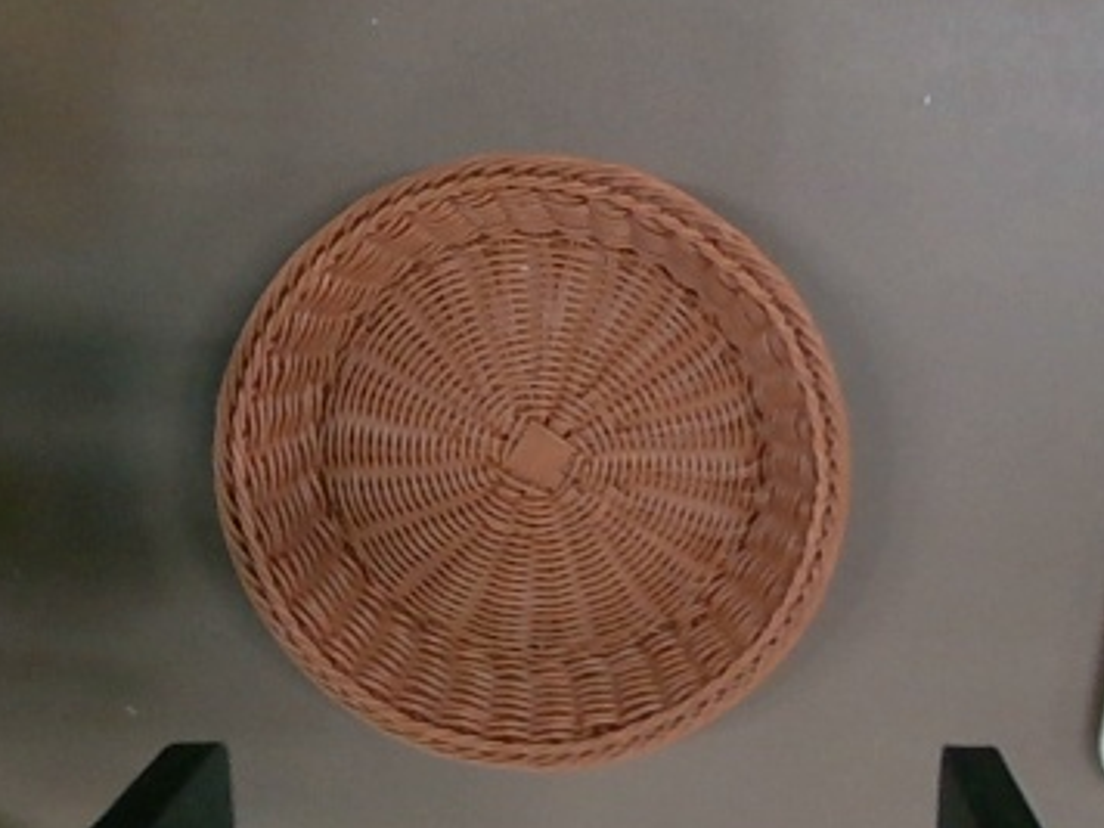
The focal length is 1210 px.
(1) For my lab report, what is the width of the basket at (534, 426)? Answer in inches. Just the number.
Solution: 11.5
(2) For this image, determine the depth of the basket at (534, 426). Answer in inches. Just the number.
Solution: 23.5
